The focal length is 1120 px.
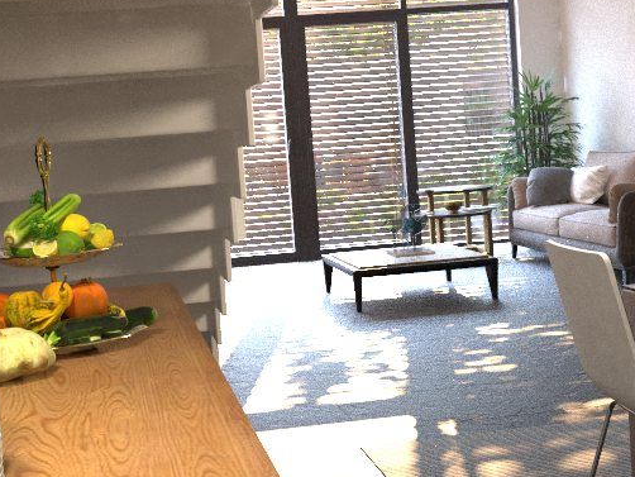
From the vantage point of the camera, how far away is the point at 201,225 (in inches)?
154

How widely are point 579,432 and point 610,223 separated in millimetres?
3989

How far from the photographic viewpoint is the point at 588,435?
4.50 m

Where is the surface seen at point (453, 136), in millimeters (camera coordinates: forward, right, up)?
(11410, 1370, 1040)

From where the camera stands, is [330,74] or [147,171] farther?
[330,74]

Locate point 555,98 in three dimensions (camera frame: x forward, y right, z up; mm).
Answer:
(10384, 2179, 1291)

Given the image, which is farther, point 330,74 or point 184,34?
point 330,74

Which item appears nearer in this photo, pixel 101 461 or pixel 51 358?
pixel 101 461

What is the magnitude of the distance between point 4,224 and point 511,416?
2.33 meters

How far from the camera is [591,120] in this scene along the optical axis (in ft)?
35.7

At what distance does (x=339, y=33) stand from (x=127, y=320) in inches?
361

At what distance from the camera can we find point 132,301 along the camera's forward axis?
2.82 meters

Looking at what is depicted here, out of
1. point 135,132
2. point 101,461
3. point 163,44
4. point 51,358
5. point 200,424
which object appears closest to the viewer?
point 101,461

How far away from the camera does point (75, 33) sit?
9.59ft

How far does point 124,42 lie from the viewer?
295 cm

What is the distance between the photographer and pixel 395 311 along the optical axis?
7755mm

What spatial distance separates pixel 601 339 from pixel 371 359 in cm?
321

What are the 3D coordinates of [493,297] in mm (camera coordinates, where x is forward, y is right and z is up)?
(8035, 1244, -418)

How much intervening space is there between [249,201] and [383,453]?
6.81m

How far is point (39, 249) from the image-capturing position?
6.99 feet

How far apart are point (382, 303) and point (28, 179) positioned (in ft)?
16.1

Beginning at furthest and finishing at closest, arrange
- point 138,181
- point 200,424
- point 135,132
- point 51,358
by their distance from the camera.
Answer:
point 138,181 → point 135,132 → point 51,358 → point 200,424

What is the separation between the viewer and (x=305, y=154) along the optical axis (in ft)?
36.3
